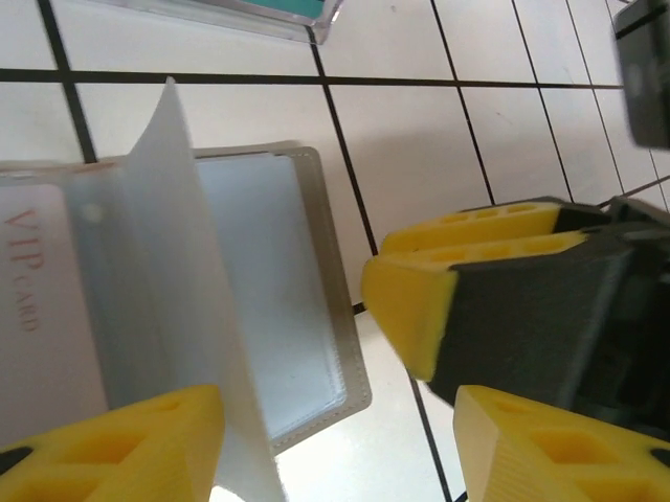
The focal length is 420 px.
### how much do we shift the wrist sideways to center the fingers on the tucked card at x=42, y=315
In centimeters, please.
7.4 to the left

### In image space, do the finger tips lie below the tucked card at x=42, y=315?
yes

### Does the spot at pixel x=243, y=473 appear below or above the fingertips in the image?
below

